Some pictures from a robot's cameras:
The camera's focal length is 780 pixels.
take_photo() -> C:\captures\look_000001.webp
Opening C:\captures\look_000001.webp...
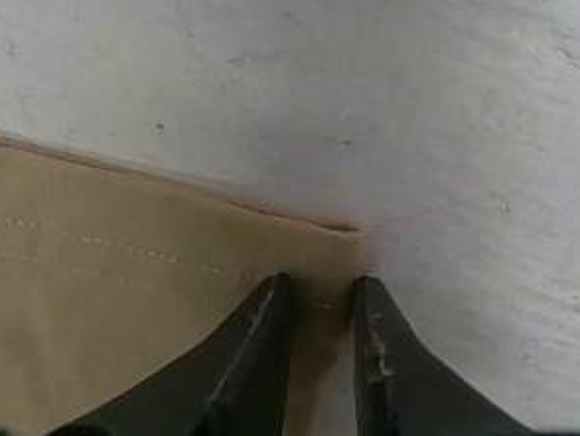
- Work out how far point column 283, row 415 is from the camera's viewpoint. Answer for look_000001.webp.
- 5.9 inches
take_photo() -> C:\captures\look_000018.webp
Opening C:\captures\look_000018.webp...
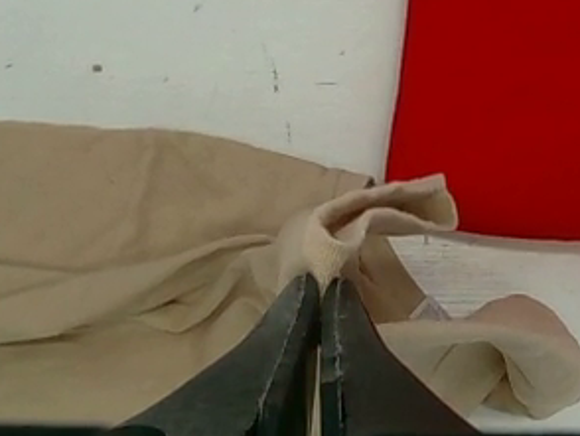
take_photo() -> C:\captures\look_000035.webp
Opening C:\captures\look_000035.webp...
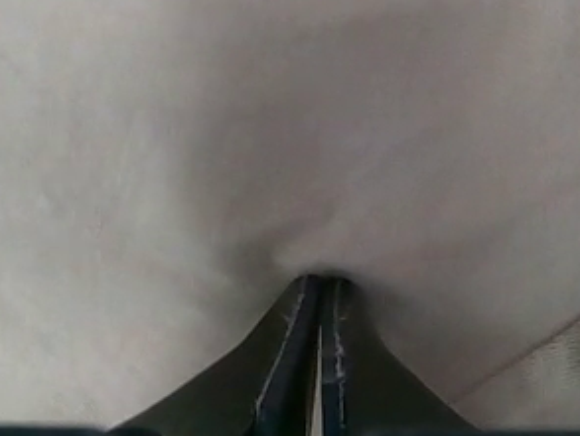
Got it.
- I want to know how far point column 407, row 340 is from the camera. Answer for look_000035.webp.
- 5.8 inches
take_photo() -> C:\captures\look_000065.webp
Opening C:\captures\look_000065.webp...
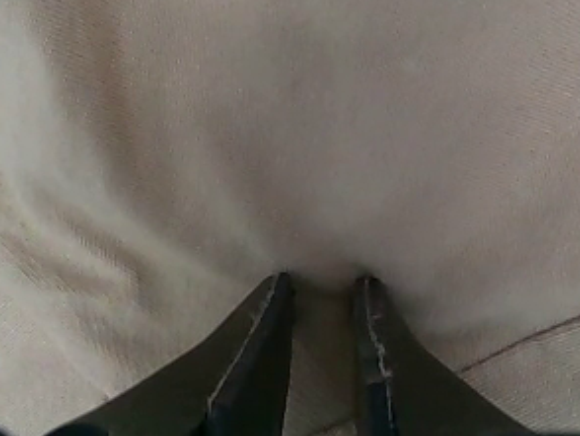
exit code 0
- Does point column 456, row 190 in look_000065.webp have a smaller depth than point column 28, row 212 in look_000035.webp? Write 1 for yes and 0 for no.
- 1
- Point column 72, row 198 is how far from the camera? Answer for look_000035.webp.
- 6.0 inches
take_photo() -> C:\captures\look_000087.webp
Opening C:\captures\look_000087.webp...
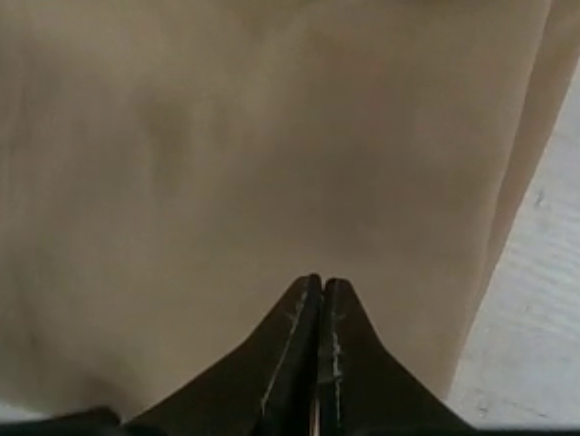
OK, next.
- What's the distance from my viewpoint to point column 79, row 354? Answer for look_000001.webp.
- 6.2 inches
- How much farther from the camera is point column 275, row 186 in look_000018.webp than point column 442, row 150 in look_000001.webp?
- 13.2 inches
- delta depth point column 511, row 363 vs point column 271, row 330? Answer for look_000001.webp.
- 0.9 inches
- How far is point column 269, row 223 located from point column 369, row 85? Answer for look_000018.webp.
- 4.2 inches
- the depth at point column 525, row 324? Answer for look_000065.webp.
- 5.6 inches
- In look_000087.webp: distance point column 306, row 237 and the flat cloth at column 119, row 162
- 2.1 inches
